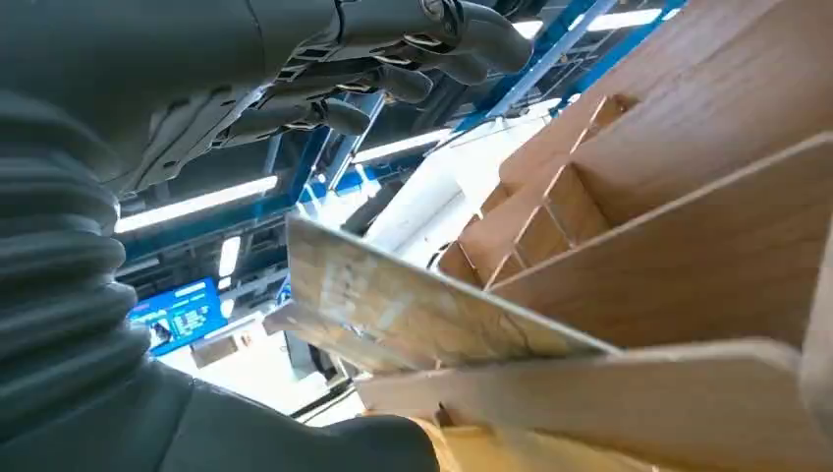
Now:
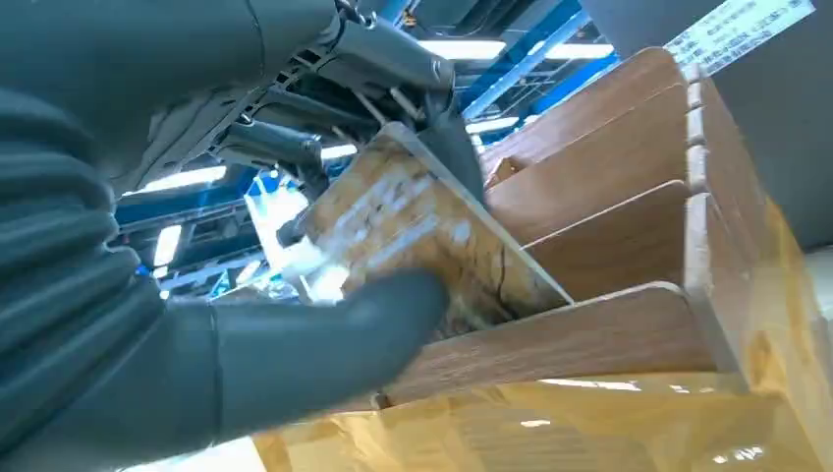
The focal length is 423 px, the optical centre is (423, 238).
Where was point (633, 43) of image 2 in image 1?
out of view
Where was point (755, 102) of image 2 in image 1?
out of view
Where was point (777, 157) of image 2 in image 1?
out of view
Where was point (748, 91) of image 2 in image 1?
out of view
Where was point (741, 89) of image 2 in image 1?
out of view
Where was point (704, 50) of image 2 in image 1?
out of view
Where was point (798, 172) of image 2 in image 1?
out of view
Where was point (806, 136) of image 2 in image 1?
out of view
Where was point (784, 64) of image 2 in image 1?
out of view
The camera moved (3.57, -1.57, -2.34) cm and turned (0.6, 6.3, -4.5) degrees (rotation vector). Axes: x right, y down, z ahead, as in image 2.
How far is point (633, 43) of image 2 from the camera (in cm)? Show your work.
Match in image 1: out of view, so can't triangulate
Depth ≈ 24.2 cm
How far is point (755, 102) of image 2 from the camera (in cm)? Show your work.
Match in image 1: out of view, so can't triangulate
Depth ≈ 22.8 cm
